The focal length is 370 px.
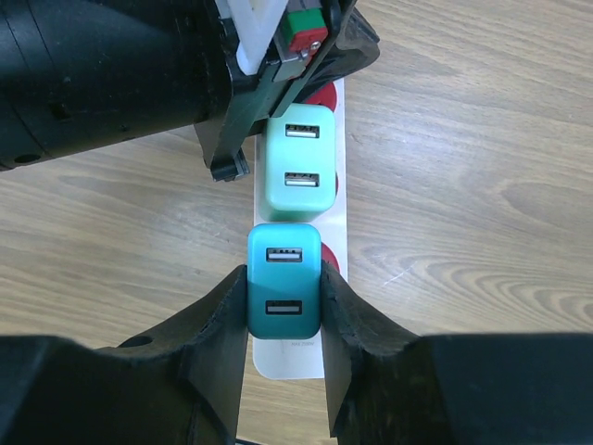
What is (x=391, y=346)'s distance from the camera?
0.226 ft

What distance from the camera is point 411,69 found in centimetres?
24.3

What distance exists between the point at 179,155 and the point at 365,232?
0.143m

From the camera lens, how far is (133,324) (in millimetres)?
284

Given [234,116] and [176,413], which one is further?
[234,116]

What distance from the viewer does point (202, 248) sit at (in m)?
0.271

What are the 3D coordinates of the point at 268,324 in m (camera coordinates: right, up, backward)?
(-0.010, -0.033, -0.121)

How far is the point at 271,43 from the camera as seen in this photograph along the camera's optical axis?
7.6cm

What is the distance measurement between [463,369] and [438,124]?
248 mm

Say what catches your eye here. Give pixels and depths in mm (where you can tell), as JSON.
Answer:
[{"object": "socket", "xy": [335, 236]}, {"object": "teal plug", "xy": [284, 295], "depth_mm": 120}, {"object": "mint plug", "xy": [298, 171], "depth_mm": 115}]

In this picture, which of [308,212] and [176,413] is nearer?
[176,413]

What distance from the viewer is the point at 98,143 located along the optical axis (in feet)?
0.349

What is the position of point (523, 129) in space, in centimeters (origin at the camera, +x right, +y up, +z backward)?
(15.6, 6.6, -25.1)

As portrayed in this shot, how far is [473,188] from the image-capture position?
260mm

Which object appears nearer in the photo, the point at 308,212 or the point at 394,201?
the point at 308,212

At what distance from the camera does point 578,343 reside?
1.32 inches

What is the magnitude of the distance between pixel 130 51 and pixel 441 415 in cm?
9.7

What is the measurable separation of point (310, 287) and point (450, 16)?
0.217 m
